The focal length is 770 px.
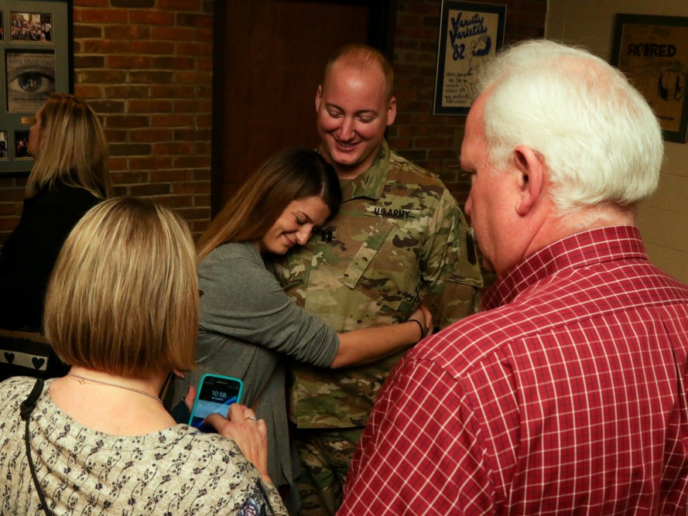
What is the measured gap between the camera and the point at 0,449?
1342 mm

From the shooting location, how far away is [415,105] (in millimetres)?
5025

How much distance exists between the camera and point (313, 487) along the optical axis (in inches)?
100.0

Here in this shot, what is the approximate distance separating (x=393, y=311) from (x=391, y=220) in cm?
29

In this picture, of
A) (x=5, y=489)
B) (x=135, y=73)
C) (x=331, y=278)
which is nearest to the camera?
(x=5, y=489)

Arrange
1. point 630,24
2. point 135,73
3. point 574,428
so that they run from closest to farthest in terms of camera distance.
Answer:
1. point 574,428
2. point 135,73
3. point 630,24

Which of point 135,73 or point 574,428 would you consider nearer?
point 574,428

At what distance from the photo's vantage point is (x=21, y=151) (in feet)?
12.8

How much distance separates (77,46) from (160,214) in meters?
2.78

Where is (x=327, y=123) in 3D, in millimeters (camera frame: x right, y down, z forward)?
(-51, -424, 2414)

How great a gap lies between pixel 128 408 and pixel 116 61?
3021 millimetres

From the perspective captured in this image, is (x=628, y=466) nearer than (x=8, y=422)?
Yes

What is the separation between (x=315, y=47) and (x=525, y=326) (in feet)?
12.9

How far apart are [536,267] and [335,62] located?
147cm

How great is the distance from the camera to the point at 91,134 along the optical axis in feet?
10.5

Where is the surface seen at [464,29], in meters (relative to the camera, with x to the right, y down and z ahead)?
(0.80, -1.52, 5.09)

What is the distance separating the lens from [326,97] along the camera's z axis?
2.46 m

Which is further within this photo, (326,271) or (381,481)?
(326,271)

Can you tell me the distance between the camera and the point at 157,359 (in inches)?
55.3

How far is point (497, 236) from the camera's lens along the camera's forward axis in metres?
1.23

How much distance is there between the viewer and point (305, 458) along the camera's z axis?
8.27 feet

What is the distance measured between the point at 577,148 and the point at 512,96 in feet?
0.44

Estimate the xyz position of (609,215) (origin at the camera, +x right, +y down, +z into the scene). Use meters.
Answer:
(0.41, -0.07, 1.17)
